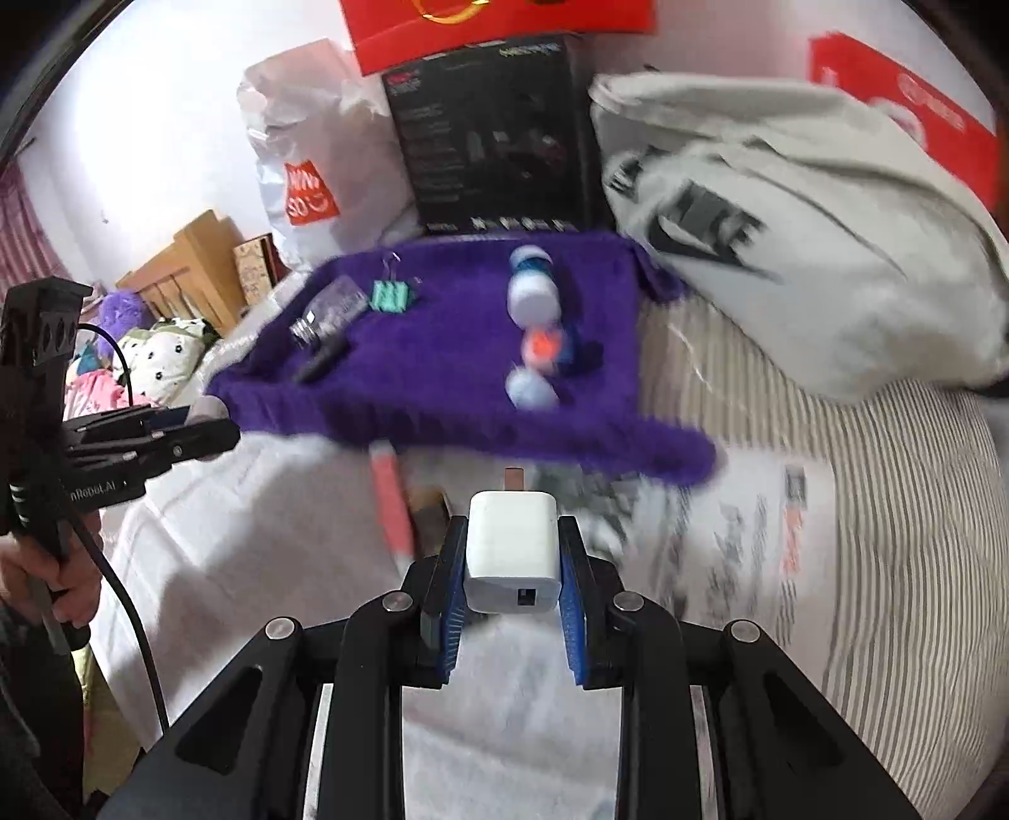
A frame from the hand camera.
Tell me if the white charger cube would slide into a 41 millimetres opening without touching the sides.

yep

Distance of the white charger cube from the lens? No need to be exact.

101 millimetres

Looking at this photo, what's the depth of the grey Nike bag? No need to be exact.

166 millimetres

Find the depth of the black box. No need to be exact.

300 millimetres

